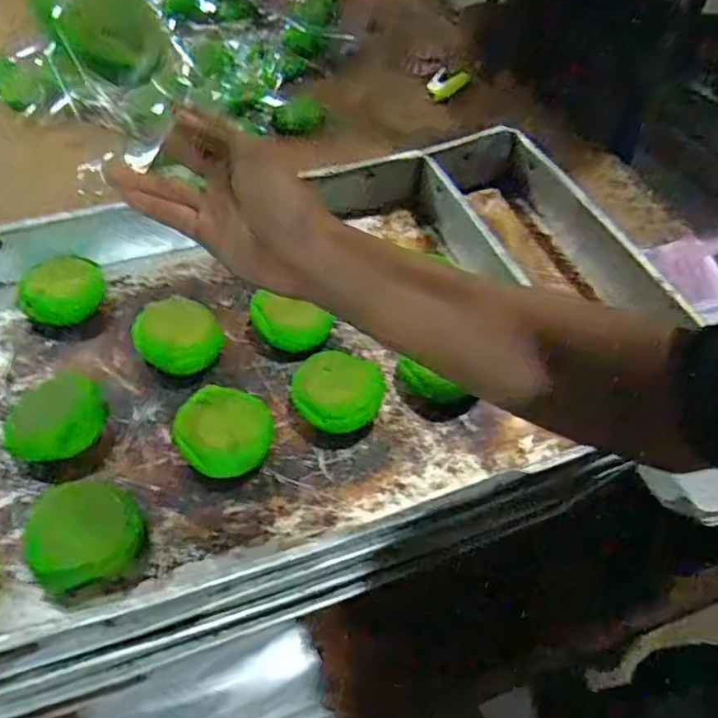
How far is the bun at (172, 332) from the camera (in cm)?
59.1
